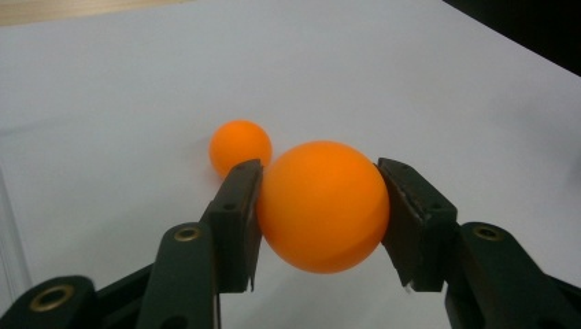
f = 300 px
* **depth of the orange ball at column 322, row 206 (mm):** 68
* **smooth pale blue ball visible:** no
